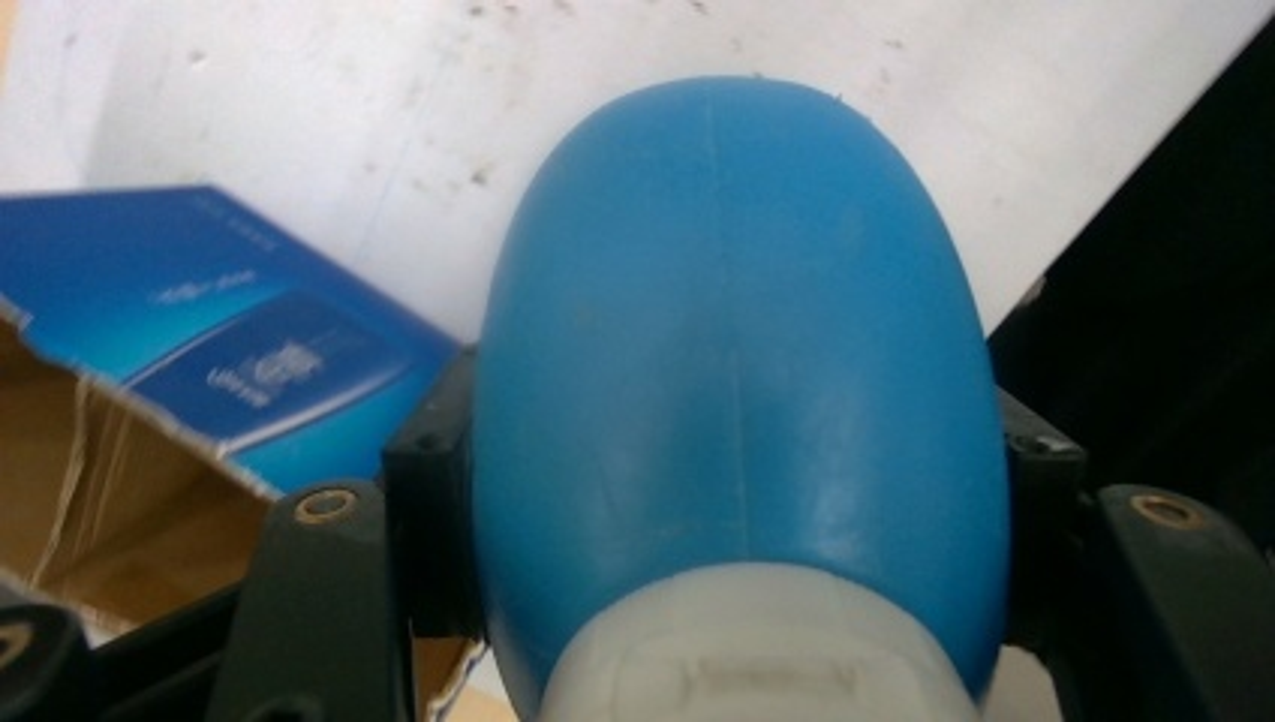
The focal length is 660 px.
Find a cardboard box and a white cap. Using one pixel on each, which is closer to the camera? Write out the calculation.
Cardboard box: pixel (218, 374), depth ≈ 23.4 cm
White cap: pixel (738, 642), depth ≈ 5.4 cm
Compare the depths: 5.4 < 23.4
Answer: white cap
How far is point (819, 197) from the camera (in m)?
0.076
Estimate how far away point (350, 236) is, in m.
0.348
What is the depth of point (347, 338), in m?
0.300
